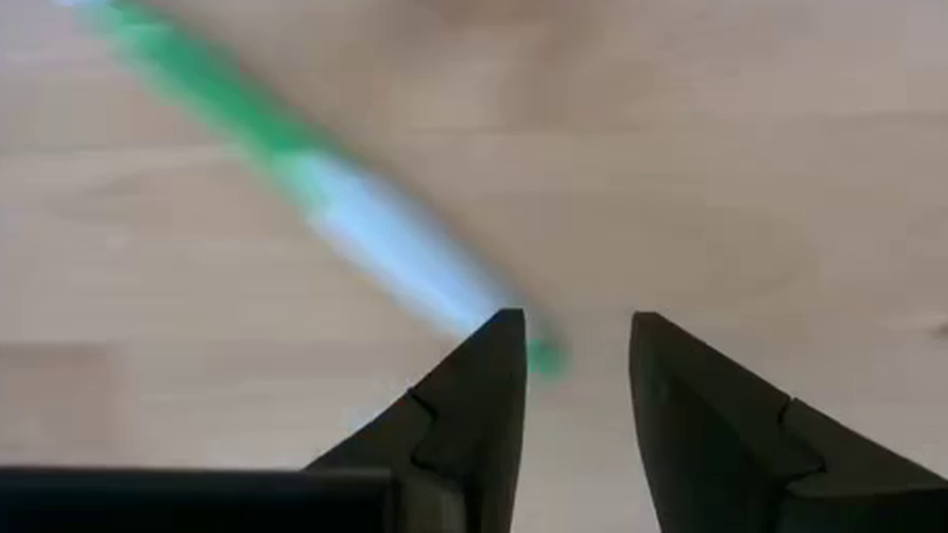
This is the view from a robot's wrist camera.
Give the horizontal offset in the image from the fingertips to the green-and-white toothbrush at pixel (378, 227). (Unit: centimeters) 3.8 cm left
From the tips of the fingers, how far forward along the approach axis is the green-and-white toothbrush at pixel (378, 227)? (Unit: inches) 1.3 in
